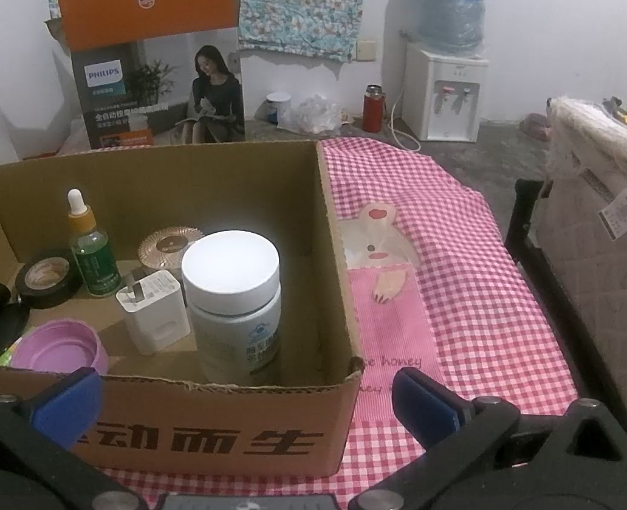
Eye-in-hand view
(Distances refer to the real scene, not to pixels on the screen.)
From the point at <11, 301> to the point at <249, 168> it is 23.0cm.
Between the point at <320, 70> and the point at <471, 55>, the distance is 58.3cm.
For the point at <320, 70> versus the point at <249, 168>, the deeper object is the point at <320, 70>.
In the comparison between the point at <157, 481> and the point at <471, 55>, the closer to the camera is the point at <157, 481>.
